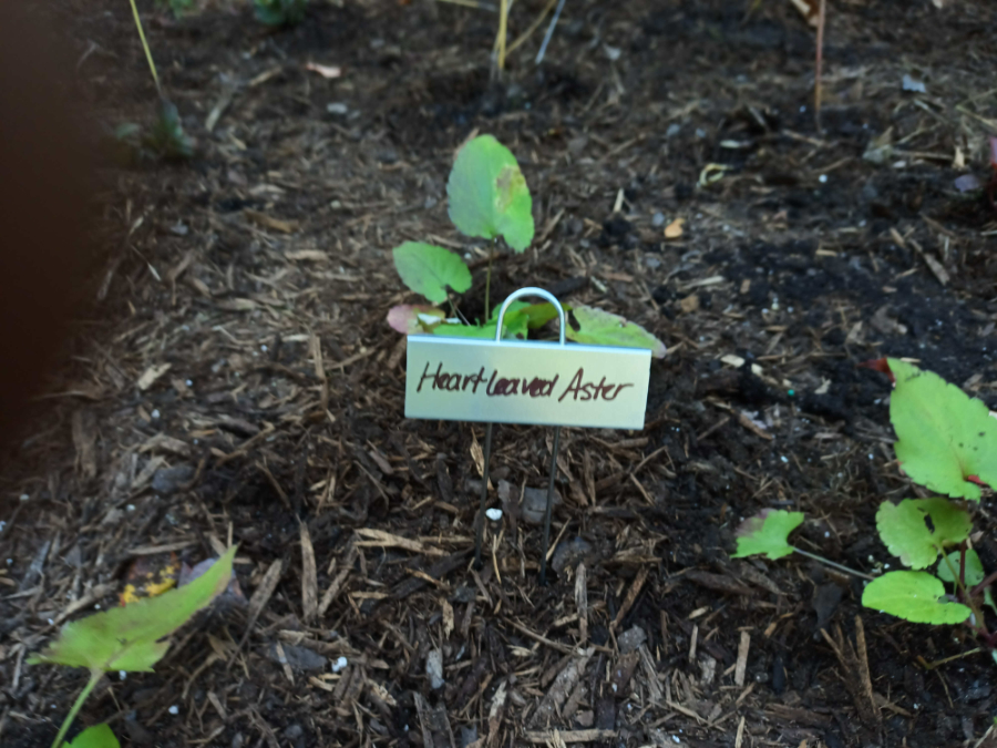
Does a 1 in opening suffice to grasp the plant marker across its width? Reply YES or NO.
NO
So how far away from us is the metal stake at [487, 439] in this picture? Use a full sentence.
The camera sees the metal stake at [487, 439] at a depth of 13.1 in.
Could you work out the distance between the green leaf at [136, 626] and the metal stake at [487, 439]? Use a full sentence.
Taking depth into account, the green leaf at [136, 626] and the metal stake at [487, 439] are 5.5 in apart.
